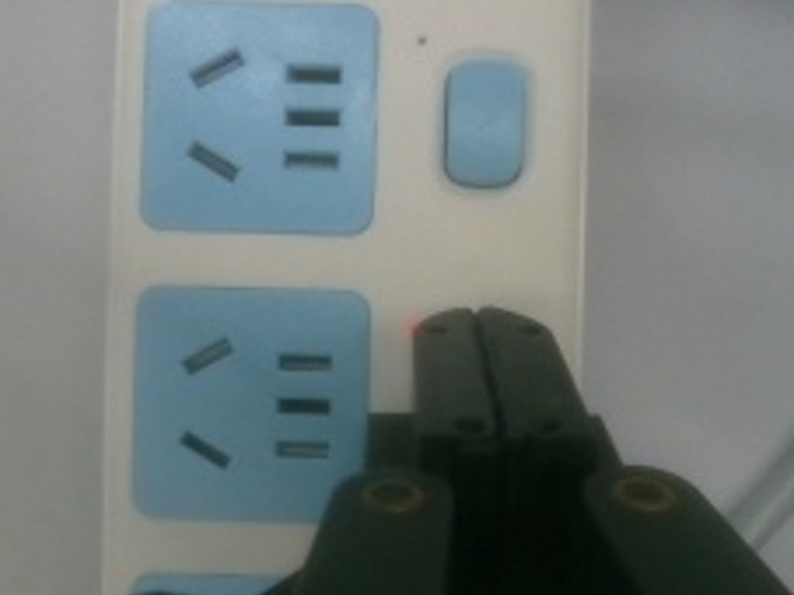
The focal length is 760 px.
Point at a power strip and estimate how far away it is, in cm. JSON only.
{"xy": [355, 61], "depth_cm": 11.2}
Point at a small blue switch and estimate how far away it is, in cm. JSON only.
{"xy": [487, 82], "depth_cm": 11.1}
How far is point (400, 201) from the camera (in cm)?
11.2
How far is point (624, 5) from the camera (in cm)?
14.1
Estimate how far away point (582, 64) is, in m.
0.112
